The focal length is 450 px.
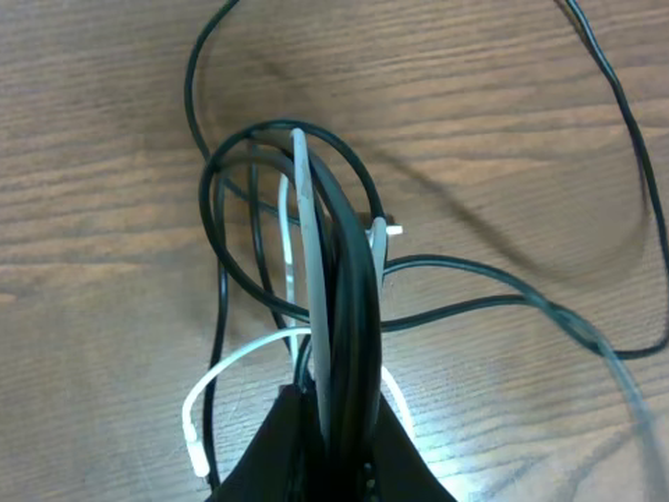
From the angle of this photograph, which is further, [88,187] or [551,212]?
[551,212]

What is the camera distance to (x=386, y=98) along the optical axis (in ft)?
0.968

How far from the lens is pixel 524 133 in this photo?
30.3 cm

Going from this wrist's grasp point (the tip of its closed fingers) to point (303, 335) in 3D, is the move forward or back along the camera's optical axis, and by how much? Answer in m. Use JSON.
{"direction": "forward", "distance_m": 0.181}

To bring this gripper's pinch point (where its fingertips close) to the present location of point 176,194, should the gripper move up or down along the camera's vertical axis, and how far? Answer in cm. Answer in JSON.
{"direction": "up", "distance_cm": 6.8}

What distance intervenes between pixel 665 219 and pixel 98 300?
374 millimetres

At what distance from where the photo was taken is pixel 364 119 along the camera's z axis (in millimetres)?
293

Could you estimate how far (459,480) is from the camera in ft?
0.921

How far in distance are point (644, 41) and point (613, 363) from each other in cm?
22.7

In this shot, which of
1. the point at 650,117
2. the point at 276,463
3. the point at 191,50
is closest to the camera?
the point at 276,463

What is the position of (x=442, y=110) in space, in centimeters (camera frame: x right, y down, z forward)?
(7.1, -9.2, 29.9)

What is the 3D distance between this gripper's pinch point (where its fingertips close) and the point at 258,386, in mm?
189

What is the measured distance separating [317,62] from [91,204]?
0.545 ft

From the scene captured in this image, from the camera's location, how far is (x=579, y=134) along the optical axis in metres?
0.307

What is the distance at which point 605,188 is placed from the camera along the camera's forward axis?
306mm

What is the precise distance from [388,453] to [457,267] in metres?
0.237

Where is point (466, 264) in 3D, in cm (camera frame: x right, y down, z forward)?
(8.5, 0.9, 29.2)

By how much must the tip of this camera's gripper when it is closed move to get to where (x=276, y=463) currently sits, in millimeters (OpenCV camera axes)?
(-7, -4, -32)

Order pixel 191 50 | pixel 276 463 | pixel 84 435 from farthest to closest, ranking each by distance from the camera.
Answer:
pixel 191 50, pixel 84 435, pixel 276 463

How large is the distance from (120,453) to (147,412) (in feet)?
0.091

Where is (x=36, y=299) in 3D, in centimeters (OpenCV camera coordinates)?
(-17.5, 2.8, 26.3)

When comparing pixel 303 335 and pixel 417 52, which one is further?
pixel 417 52

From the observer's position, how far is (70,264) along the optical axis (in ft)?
0.876

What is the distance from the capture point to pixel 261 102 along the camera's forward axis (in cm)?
28.7

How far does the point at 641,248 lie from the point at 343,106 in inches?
8.78

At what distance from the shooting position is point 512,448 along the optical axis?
286 millimetres

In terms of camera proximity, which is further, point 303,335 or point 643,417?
point 643,417
